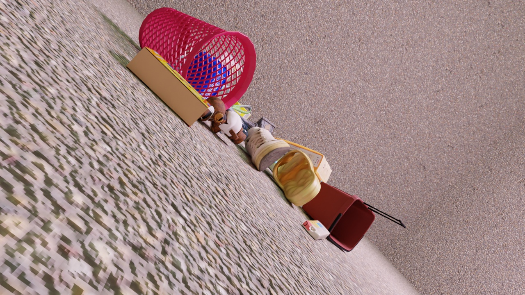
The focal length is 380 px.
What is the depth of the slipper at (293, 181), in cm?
90.5
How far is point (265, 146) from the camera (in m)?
0.852
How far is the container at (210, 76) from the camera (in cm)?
94.6
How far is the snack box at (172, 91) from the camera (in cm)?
59.6
